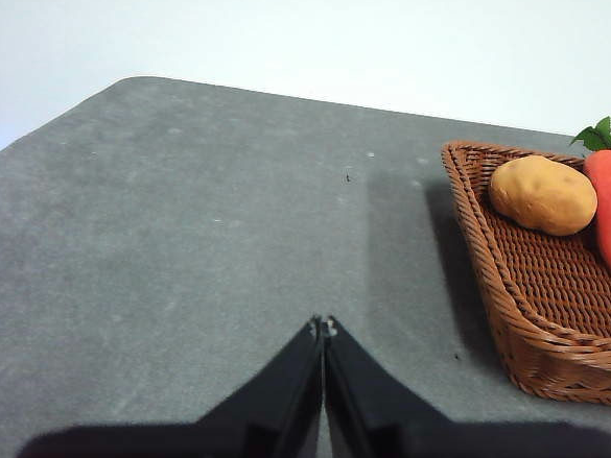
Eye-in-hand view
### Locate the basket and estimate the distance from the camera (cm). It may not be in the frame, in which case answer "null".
<566, 299>, 34.8 centimetres

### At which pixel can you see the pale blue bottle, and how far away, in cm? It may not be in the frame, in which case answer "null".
null

